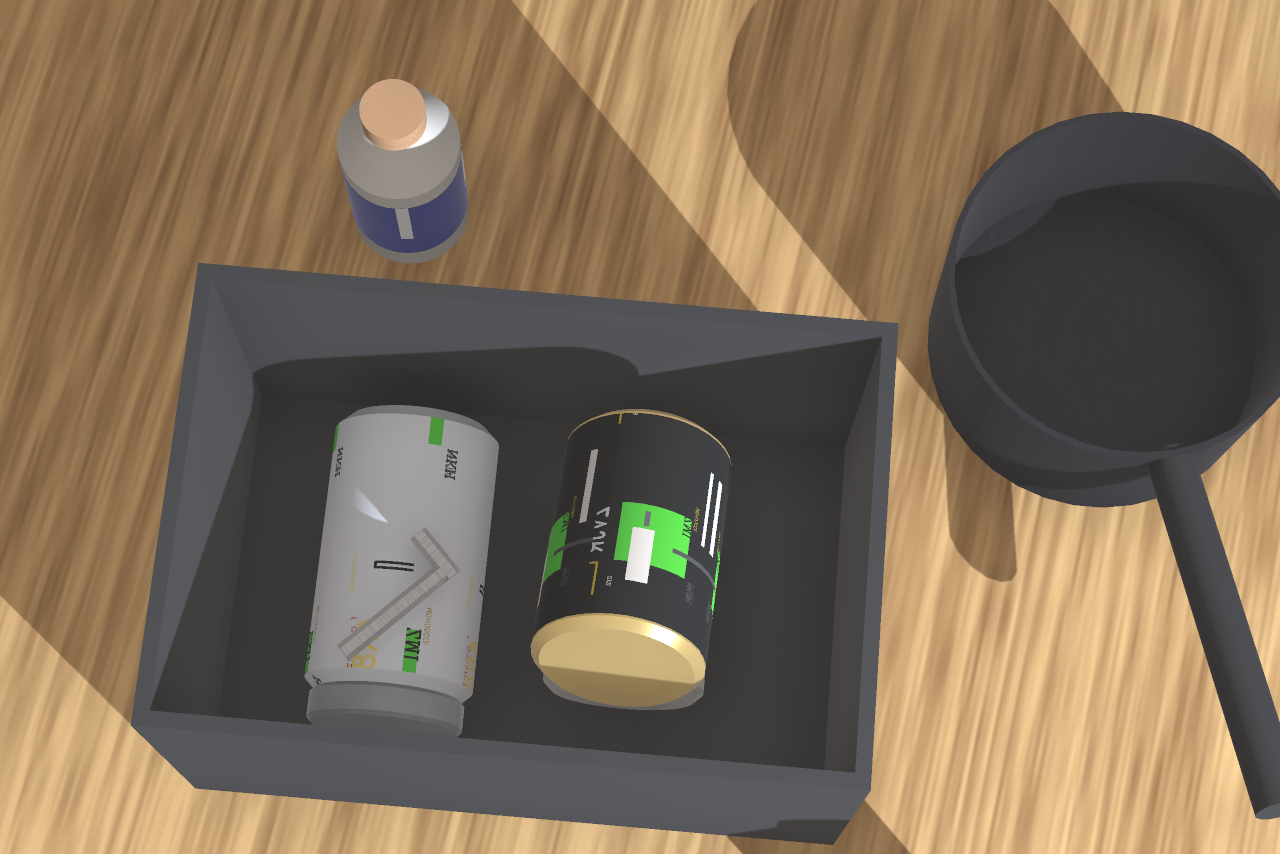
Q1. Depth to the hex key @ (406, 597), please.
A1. 1116 mm.

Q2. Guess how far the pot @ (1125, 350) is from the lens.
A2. 1241 mm.

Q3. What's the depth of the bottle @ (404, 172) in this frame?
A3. 1161 mm.

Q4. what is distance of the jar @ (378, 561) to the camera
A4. 1127 mm.

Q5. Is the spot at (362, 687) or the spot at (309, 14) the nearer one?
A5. The spot at (362, 687).

